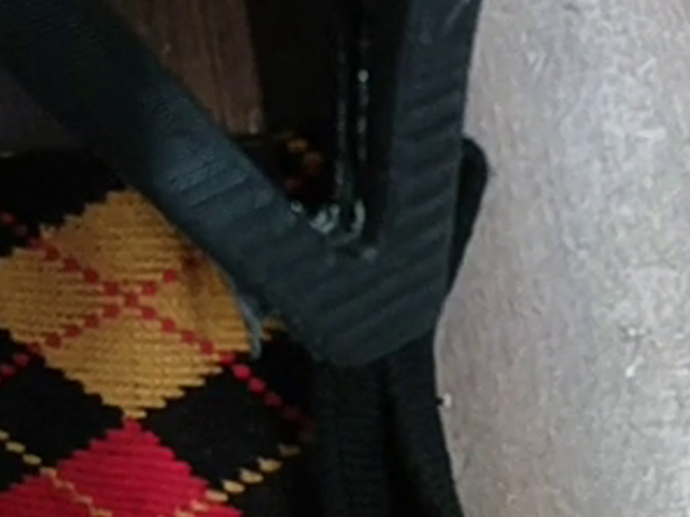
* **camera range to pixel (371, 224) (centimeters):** 8.8
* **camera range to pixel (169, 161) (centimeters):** 7.0
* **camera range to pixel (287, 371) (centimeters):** 11.4
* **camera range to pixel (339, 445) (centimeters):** 10.7
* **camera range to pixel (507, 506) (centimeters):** 11.5
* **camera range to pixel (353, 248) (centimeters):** 8.7
